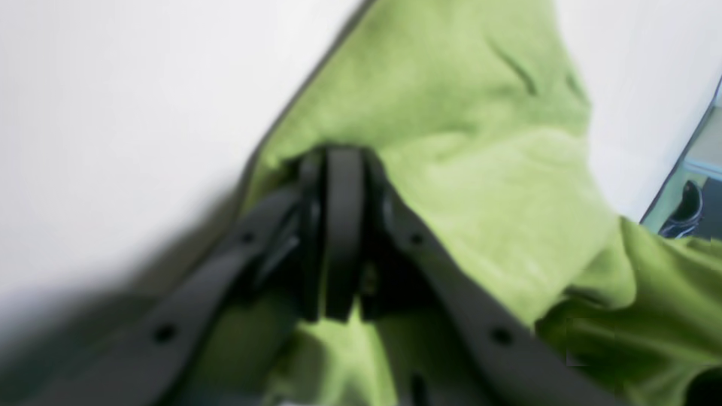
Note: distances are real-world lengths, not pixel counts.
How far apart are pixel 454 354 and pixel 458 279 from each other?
0.014 meters

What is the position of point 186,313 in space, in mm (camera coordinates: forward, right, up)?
(65, -29, -18)

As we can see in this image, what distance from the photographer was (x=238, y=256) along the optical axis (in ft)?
0.259

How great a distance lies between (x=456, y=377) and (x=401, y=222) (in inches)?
1.40

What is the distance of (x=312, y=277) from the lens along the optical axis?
0.101 metres

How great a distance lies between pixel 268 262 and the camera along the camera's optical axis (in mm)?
83

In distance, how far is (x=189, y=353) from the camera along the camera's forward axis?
5.8 cm

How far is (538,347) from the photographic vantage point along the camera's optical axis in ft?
0.213

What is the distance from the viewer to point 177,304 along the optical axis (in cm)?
6.7

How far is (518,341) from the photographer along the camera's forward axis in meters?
0.065

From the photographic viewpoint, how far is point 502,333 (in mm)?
67

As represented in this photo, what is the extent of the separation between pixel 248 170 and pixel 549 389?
0.278 ft

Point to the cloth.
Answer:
(461,120)

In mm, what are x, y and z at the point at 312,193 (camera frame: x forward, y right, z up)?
(98, -12, 2)
